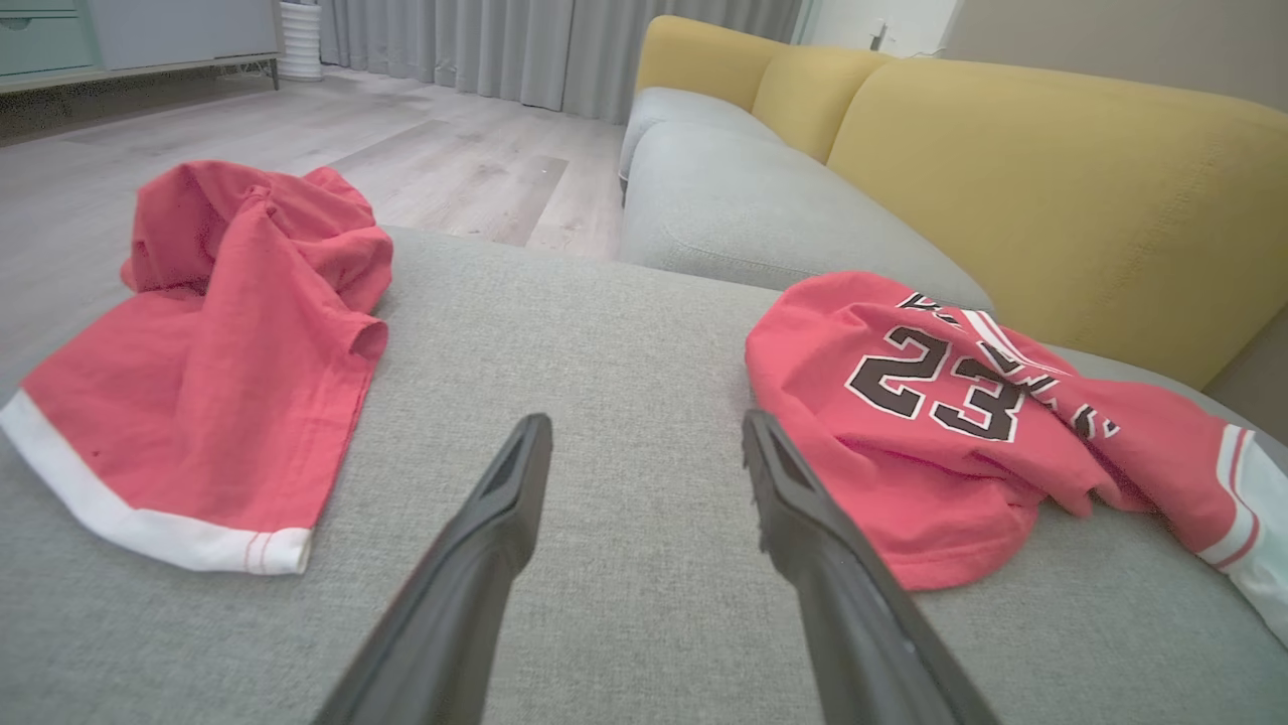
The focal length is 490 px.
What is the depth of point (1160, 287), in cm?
62.8
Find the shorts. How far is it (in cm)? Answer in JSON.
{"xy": [220, 374], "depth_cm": 20.1}
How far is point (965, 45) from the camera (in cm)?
146.7
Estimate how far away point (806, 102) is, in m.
1.795
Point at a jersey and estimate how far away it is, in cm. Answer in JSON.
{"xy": [854, 442], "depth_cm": 26.3}
